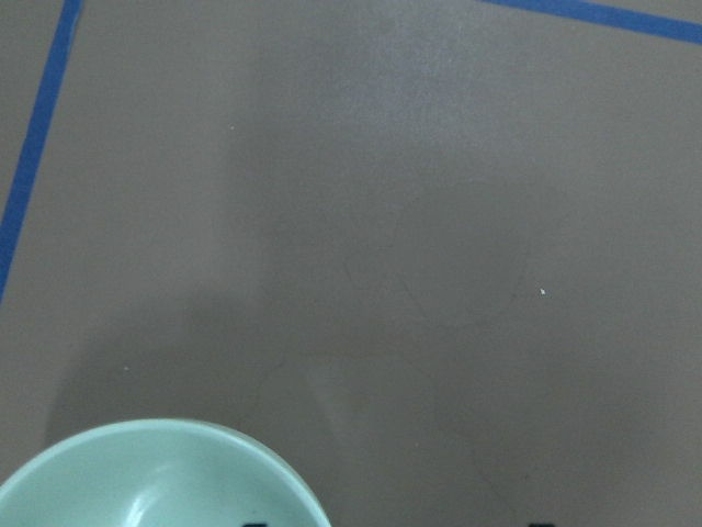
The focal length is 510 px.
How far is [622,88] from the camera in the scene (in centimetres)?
23.6

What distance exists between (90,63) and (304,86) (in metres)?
0.10

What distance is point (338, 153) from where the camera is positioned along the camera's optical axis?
0.23 metres

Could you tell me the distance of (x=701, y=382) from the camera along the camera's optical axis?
0.742ft

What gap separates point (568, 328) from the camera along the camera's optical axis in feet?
0.75

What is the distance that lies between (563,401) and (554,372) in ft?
0.04

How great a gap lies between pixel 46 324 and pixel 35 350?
0.49 inches

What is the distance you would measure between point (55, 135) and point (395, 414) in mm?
200

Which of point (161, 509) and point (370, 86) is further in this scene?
point (370, 86)

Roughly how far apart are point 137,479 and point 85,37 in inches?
7.82

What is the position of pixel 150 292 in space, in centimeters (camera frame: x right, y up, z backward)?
(-9.0, -1.4, -22.6)

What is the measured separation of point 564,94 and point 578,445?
0.16 m

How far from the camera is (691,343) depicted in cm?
22.7

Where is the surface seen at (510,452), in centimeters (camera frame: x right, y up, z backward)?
(7.0, -8.4, -22.3)

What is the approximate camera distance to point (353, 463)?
222 millimetres

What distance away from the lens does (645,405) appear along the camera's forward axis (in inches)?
8.87

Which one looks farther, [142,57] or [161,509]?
[142,57]

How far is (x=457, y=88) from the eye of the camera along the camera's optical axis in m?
0.23

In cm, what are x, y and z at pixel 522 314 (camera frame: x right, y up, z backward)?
(7.7, -2.4, -22.8)

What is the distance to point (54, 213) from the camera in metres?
0.23
